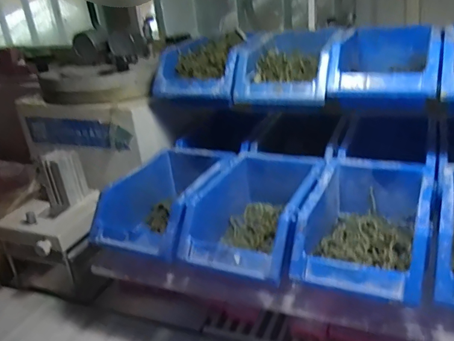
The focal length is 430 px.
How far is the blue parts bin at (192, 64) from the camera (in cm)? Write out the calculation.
Opposite edges: (152, 96), (240, 37)
Physical size ≈ 15.1 cm
Size in the image = √((240 - 152)² + (96 - 37)²) = 106 px
Depth = focal length × physical size / size in the image = 430 × 15.1 / 106 = 61.3 cm
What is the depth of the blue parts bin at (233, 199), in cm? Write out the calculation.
Opposite edges: (273, 154), (226, 273)
Physical size ≈ 15.7 cm
Size in the image = √((273 - 226)² + (273 - 154)²) = 128 px
Depth = focal length × physical size / size in the image = 430 × 15.7 / 128 = 52.7 cm
